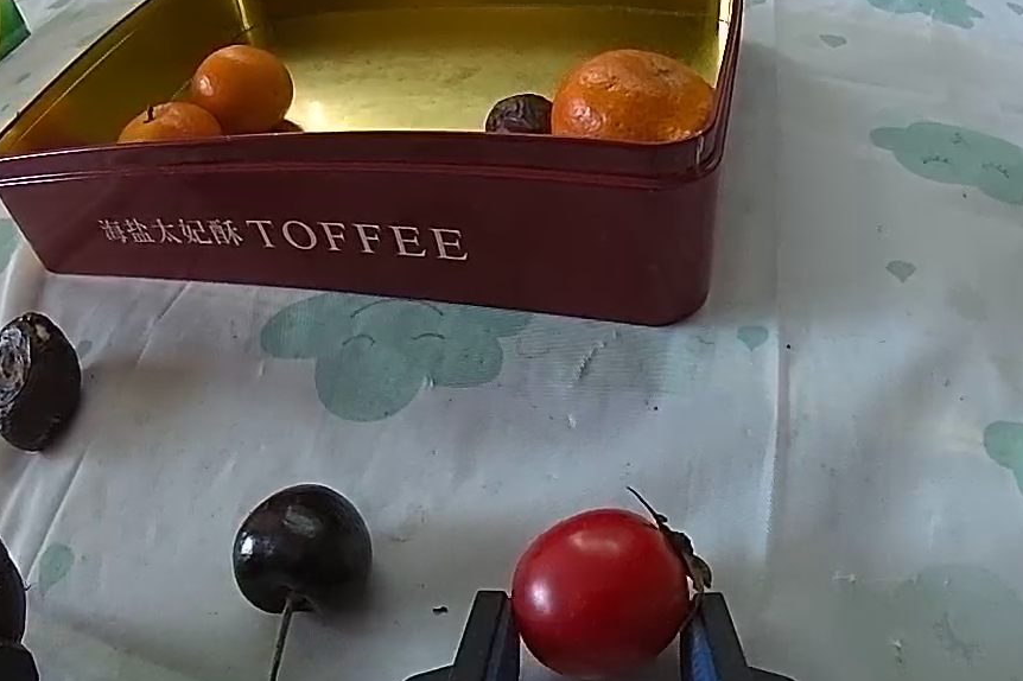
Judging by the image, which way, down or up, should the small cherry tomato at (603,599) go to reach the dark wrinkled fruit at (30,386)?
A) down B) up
B)
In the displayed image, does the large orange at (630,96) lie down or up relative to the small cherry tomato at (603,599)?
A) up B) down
A)
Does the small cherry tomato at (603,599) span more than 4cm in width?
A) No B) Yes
A)
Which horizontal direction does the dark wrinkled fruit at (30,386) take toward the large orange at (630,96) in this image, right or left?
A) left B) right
B)
